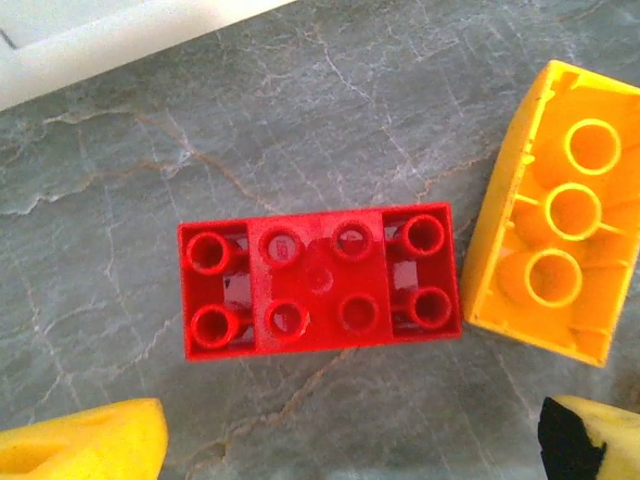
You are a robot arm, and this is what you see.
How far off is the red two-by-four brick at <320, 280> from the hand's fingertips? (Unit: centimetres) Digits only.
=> 3.1
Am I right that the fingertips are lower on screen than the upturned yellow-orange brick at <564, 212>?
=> yes
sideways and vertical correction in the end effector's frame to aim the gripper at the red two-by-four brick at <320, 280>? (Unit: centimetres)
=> 0.6 left; 2.7 up
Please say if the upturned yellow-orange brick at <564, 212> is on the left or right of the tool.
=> right
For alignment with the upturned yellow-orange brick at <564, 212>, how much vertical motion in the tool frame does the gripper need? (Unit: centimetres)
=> 3.9 up
